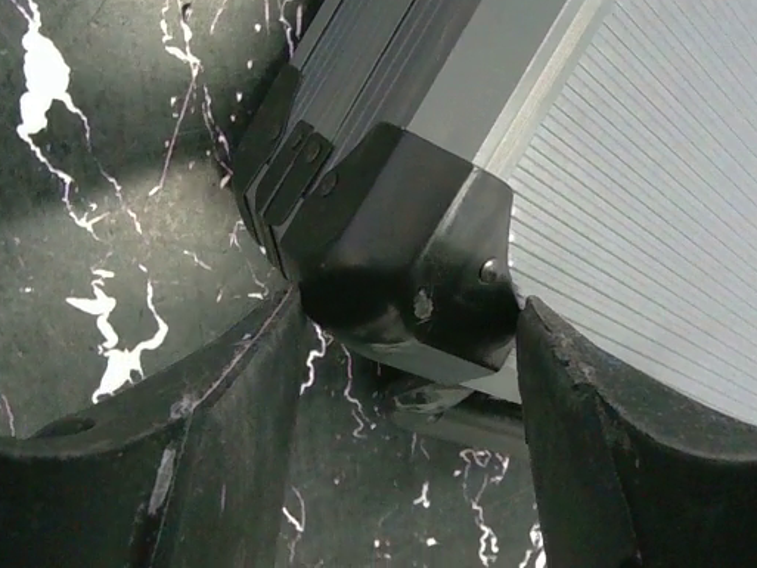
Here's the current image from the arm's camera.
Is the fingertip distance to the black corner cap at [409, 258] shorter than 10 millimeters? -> No
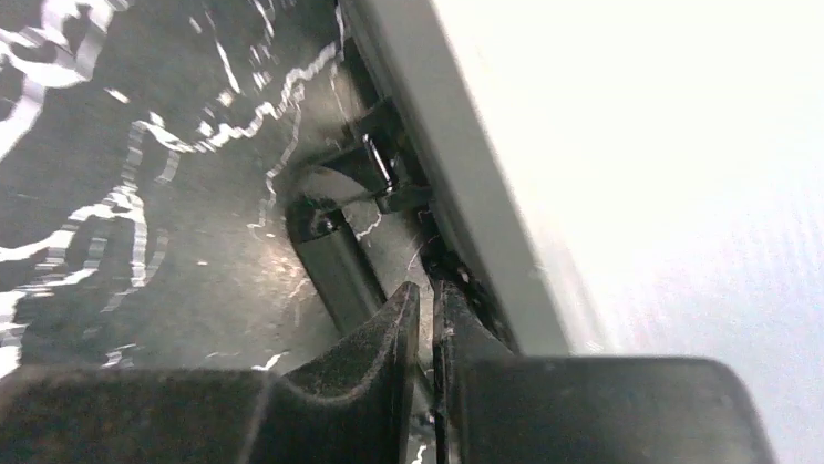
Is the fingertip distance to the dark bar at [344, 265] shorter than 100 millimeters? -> Yes
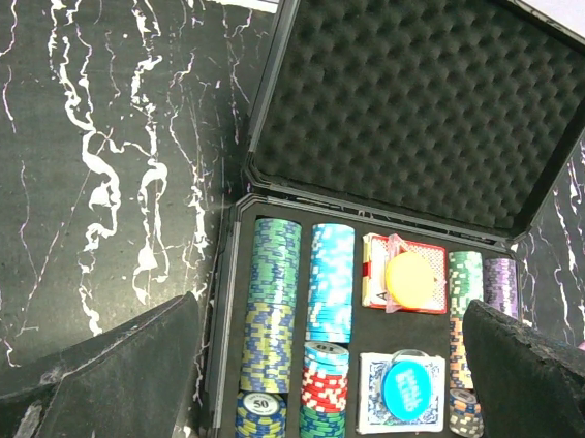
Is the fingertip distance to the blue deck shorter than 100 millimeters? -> No
